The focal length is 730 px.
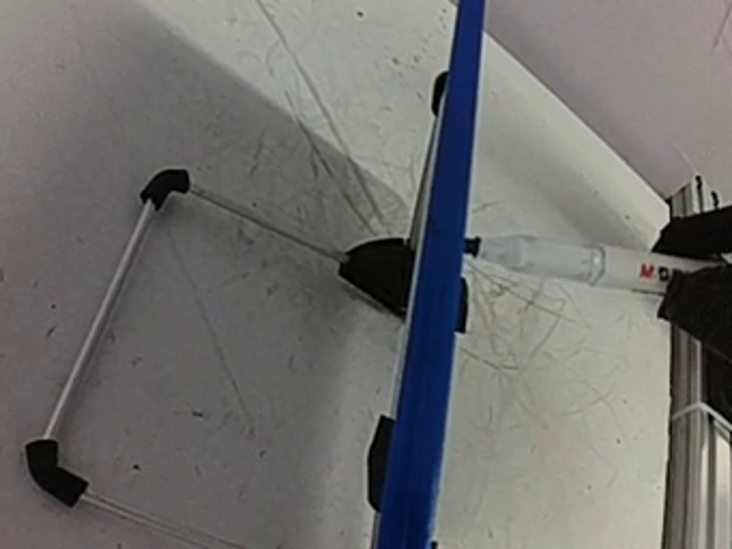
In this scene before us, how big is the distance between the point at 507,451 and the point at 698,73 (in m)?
0.439

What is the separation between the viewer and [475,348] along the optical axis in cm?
39.9

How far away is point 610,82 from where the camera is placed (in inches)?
25.53

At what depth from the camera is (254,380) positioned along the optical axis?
305mm

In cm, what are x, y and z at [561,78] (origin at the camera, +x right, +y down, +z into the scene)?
(18.7, -18.7, 66.4)

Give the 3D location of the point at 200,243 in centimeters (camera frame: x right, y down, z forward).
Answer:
(-7.5, -1.4, 32.6)

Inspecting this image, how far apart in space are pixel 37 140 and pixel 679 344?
0.464 metres

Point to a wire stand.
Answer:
(97,335)

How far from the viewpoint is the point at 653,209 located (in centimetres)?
64.6

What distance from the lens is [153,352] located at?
0.284 meters

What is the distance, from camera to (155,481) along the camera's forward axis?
0.257 metres

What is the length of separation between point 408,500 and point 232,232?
0.277 m

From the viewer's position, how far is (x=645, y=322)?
0.523 m

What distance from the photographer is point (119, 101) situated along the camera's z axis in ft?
1.112

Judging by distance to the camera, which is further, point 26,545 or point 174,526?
point 174,526

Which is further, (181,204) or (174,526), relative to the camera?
(181,204)

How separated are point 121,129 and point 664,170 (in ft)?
1.795

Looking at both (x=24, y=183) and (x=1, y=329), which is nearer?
(x=1, y=329)
